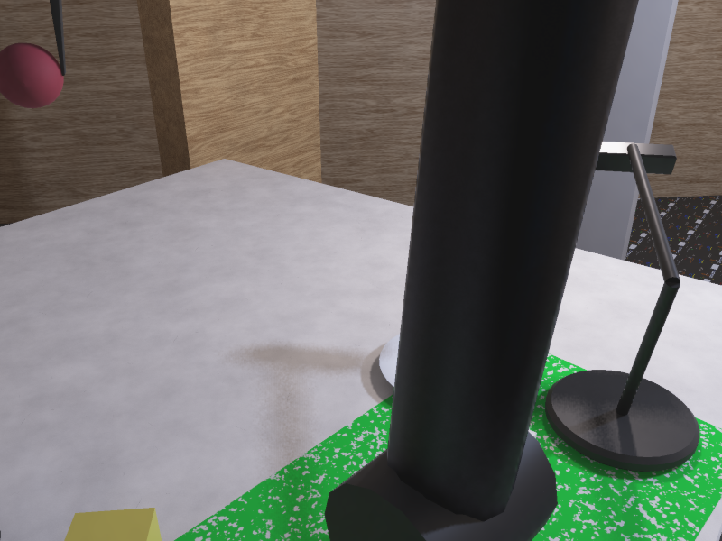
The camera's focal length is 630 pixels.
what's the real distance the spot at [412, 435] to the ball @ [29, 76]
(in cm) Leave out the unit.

52.7

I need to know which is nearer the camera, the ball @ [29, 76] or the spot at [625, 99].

ball @ [29, 76]

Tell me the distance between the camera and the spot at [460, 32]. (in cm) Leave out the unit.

23.7

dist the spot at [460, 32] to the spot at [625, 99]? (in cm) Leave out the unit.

227.3

